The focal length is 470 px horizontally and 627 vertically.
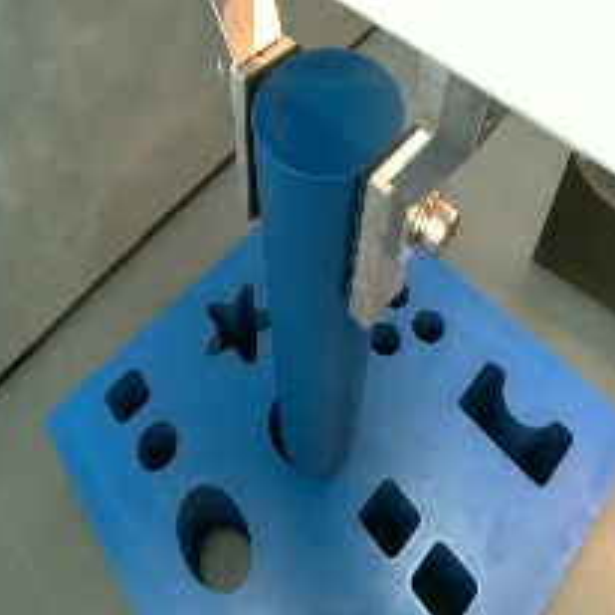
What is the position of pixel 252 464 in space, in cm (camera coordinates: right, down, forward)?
(-2.8, 6.1, 23.7)

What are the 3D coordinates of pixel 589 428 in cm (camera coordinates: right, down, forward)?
(14.2, 4.6, 23.8)

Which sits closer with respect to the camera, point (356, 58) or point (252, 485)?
point (356, 58)

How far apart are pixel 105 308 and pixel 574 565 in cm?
33.4

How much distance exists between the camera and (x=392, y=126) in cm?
12.4

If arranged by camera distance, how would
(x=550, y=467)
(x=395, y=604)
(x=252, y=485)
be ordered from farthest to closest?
1. (x=550, y=467)
2. (x=252, y=485)
3. (x=395, y=604)

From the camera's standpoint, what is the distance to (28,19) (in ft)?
1.11

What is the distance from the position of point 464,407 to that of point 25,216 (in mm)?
315

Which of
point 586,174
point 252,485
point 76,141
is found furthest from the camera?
point 76,141

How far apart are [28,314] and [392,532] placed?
10.92 inches

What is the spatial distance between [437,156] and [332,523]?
153mm

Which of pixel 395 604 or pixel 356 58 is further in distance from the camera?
pixel 395 604

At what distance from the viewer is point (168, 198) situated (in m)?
0.39

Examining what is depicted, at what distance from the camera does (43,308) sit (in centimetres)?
33.7

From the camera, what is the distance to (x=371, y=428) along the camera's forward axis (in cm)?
24.4

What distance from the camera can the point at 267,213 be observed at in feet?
0.44

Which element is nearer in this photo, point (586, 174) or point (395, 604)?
point (395, 604)

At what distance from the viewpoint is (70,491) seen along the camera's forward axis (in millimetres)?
287

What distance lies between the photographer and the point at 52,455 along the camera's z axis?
300 mm

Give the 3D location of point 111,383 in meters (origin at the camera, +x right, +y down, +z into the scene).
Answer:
(-0.114, 0.033, 0.265)

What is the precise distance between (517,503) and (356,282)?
143 millimetres

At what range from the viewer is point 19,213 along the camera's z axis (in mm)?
331

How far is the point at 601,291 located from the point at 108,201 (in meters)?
0.36
